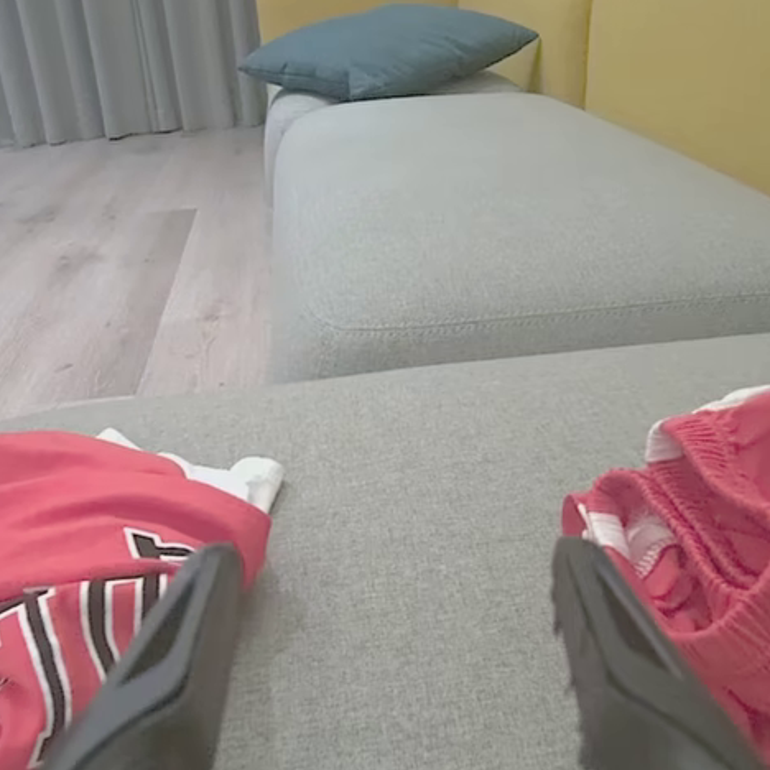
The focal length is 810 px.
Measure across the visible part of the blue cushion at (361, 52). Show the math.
True size: about 63.7 cm
Endpoints: (242, 64), (535, 36)
Size in the image = sqrt((535 - 242)^2 + (64 - 36)^2) = 294 px
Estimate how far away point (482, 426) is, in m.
0.42
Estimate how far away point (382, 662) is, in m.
0.28
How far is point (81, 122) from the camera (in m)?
3.42
